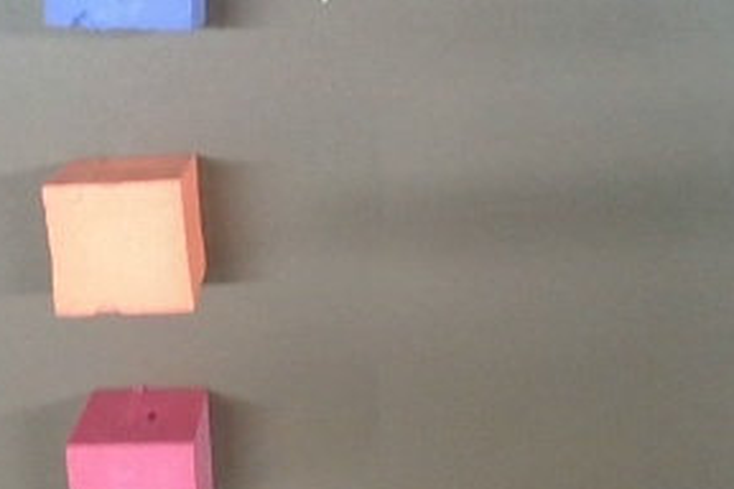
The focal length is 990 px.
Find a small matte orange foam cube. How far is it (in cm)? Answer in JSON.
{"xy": [123, 217], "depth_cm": 42.7}
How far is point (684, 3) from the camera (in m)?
0.464
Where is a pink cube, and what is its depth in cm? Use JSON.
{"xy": [141, 446], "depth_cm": 45.5}
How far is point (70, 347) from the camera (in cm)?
50.5
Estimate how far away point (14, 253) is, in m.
0.494
